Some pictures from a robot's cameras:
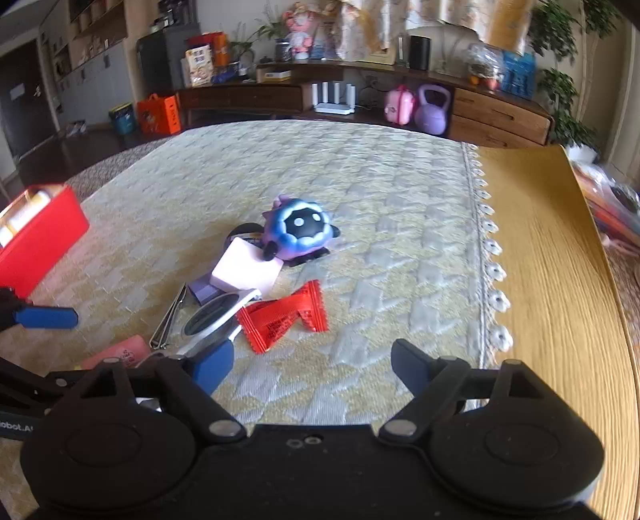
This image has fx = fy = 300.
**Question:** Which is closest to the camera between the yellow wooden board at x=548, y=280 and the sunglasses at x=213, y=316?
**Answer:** The sunglasses

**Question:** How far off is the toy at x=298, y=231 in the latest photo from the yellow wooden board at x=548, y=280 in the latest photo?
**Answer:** Roughly 23.3 centimeters

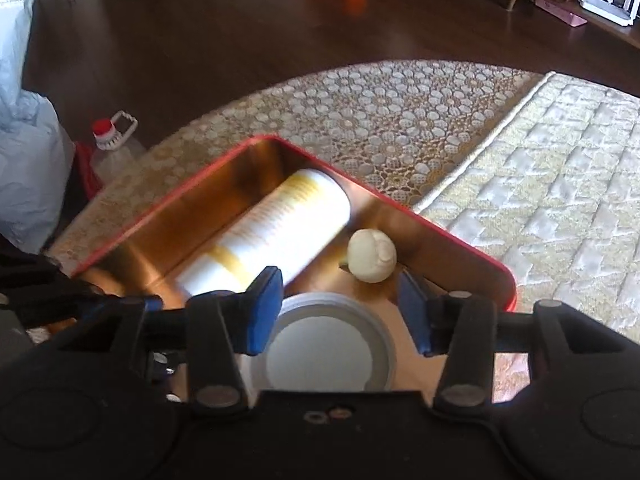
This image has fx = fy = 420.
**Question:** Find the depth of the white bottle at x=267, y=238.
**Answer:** Roughly 22.0 centimeters

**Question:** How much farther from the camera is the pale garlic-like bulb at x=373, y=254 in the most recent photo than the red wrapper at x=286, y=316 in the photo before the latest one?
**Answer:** 5.2 centimeters

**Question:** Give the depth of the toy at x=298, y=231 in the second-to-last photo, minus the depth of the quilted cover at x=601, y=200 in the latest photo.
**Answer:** -8.6 centimeters

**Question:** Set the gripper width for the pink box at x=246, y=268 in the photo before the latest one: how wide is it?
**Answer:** Roughly 4.2 centimeters

